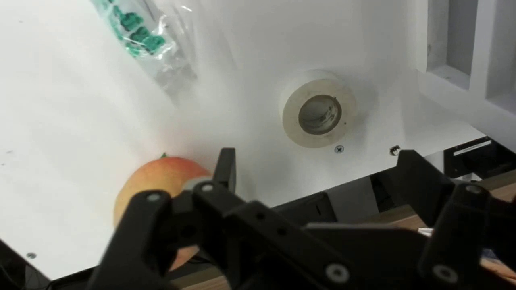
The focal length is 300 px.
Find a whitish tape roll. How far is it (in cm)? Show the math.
Pixel: (317, 102)
Endpoints: (308, 71), (327, 145)
Span in the image = sqrt((327 - 308)**2 + (145 - 71)**2) = 76 px
Real span ~ 5.8 cm
Distance = focal length * real span / span in the image = 300 * 5.8 / 76 = 22.9 cm
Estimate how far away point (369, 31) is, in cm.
20.2
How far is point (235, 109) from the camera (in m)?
0.22
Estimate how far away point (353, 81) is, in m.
0.22
